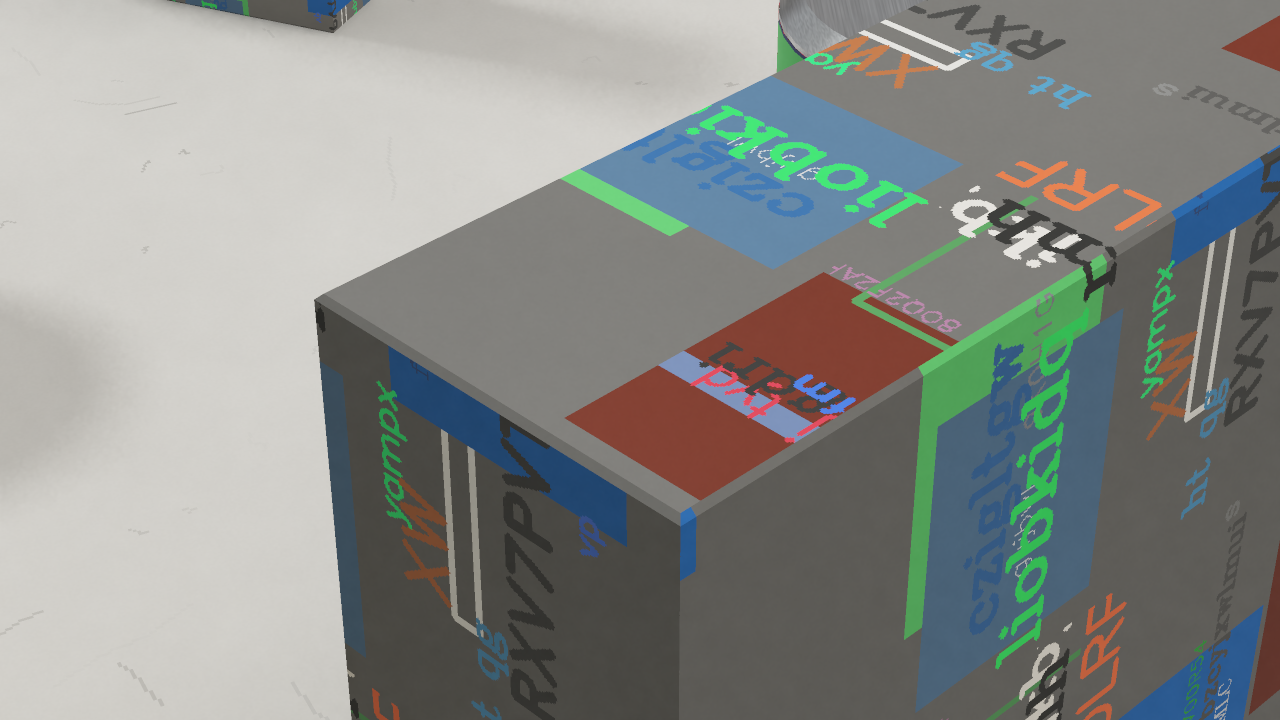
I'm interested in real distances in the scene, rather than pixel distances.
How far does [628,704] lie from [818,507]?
2.9 centimetres

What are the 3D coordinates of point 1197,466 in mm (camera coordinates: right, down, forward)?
(73, 14, 331)

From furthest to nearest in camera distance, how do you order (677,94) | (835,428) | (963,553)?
(677,94) → (963,553) → (835,428)

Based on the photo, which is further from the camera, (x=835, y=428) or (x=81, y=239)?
(x=81, y=239)

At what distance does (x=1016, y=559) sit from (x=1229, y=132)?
60 mm

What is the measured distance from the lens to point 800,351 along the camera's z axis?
275 mm

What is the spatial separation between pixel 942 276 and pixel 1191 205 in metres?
0.035

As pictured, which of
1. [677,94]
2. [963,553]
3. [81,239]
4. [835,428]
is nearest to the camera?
[835,428]

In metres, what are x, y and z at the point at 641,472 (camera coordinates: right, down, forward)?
(0.000, 0.011, 0.257)

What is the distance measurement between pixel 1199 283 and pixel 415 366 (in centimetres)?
9.9

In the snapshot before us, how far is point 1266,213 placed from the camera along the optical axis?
315 millimetres

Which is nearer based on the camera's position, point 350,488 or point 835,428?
point 835,428

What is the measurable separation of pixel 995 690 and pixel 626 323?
74 millimetres

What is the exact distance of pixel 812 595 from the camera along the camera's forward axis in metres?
0.275

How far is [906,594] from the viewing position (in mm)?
289

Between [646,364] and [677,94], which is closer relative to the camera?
[646,364]

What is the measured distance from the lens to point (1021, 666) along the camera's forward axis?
31.8 centimetres

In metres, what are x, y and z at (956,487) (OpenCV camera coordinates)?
(0.036, 0.014, 0.288)

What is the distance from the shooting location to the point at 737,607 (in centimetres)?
26.5

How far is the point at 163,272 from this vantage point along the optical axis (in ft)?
1.957

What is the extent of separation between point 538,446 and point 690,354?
21 mm

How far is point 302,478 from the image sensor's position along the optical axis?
53.0cm

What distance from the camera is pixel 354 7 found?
0.704 metres
